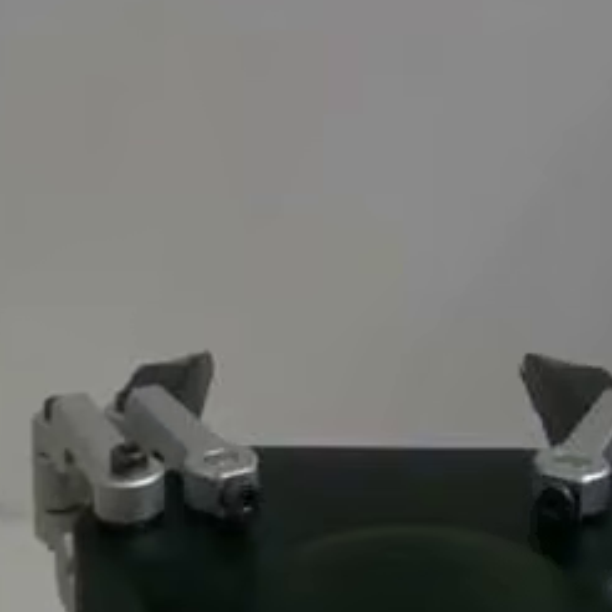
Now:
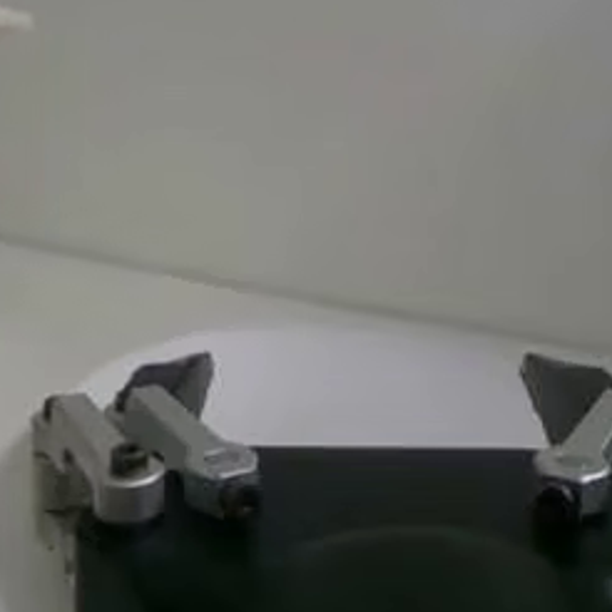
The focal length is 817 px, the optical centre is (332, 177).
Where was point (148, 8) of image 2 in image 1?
[8, 210]
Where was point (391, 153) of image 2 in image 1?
[298, 380]
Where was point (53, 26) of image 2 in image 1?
out of view
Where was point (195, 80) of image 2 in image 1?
[63, 294]
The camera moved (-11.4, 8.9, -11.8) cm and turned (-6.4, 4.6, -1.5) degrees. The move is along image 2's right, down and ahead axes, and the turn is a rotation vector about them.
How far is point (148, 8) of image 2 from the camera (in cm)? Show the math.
Match in image 1: (8, 210)
Lens distortion: small
Corrected for the turn = (8, 210) rotated by (6.4, -4.6, 1.5) degrees = (-71, 108)
Disparity in x = -71 - 148 = -219 px
Pixels from centre = -71 - 332 = -403 px
Depth = (focal length * move right - pixels from centre * move ahead) / disparity = (817 * (-11.4) - (-403) * (-11.8)) / (-219) = (-9313.8 - 4755.4) / (-219) = -14069.2 / (-219) = 64.2 cm
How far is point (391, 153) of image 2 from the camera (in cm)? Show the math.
Match in image 1: (298, 380)
Lens distortion: small
Corrected for the turn = (298, 380) rotated by (6.4, -4.6, 1.5) degrees = (229, 285)
Disparity in x = 229 - 391 = -162 px
Pixels from centre = 229 - 332 = -103 px
Depth = (focal length * move right - pixels from centre * move ahead) / disparity = (817 * (-11.4) - (-103) * (-11.8)) / (-162) = (-9313.8 - 1215.4) / (-162) = -10529.2 / (-162) = 65.0 cm
